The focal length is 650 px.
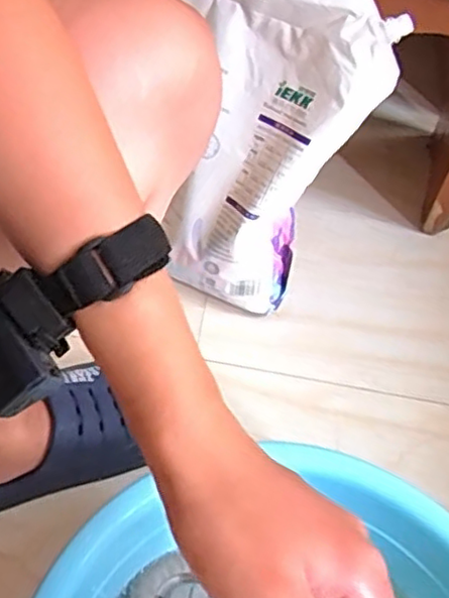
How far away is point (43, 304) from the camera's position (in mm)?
284

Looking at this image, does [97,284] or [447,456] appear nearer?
[97,284]

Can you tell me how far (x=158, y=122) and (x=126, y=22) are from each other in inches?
2.28

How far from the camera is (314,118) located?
0.69 metres

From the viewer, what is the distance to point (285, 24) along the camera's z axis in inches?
26.26

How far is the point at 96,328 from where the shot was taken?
0.948ft

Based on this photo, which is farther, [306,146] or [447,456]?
[447,456]

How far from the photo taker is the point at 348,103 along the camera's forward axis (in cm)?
67.4

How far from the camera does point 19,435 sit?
0.61 m

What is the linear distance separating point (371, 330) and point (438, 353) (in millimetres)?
86

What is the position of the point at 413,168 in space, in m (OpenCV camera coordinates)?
(0.309, -0.219, 1.073)

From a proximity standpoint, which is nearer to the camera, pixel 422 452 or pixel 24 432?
pixel 24 432

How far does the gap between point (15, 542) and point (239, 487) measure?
0.47m

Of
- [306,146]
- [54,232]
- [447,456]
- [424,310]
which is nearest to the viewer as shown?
[54,232]

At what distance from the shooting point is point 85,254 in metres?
0.28

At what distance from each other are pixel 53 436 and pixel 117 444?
0.07 m

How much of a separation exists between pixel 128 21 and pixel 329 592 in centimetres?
28.5

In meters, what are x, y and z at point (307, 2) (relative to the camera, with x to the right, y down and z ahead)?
(0.085, -0.307, 0.642)

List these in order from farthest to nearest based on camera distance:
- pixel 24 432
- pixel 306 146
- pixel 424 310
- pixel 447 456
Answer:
pixel 424 310 → pixel 447 456 → pixel 306 146 → pixel 24 432

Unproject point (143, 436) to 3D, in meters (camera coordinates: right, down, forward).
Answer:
(-0.035, 0.056, 0.286)

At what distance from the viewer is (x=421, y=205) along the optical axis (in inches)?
39.06

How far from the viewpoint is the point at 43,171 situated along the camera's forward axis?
0.28 m

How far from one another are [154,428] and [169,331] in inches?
1.59
